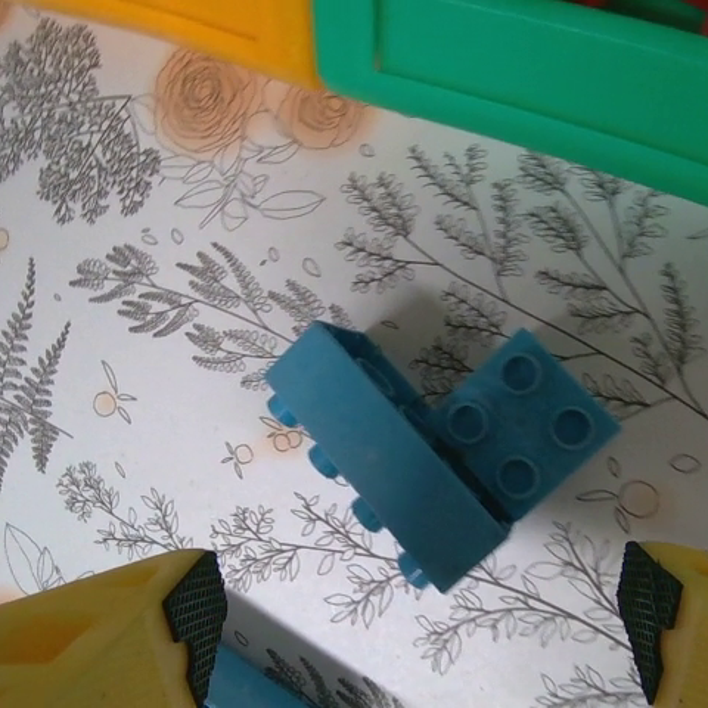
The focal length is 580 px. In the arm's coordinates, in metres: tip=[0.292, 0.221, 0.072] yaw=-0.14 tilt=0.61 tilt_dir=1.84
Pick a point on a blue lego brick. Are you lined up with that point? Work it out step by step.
Blue lego brick: pixel (522, 424)
Where the gripper would land if lowered straight down: (454, 539)
Gap right in the picture ≈ 0.014 m
Gap up in the picture ≈ 0.023 m
Picture right, in the arm's axes = (cos(yaw), sin(yaw)) = (cos(-0.14), sin(-0.14)) = (0.990, -0.140)
Picture up, in the arm's axes = (-sin(yaw), cos(yaw)) = (0.140, 0.990)
Move = gap right · picture right + gap up · picture up = 0.014 · (0.990, -0.140) + 0.023 · (0.140, 0.990) = (0.017, 0.021) m
Goal = tip + move = (0.292, 0.221) + (0.017, 0.021) = (0.309, 0.242) m
Distance to move = √(0.017² + 0.021²) = 0.027 m
Lined up (within 0.02 m)? 0.027 ≥ 0.02, so no
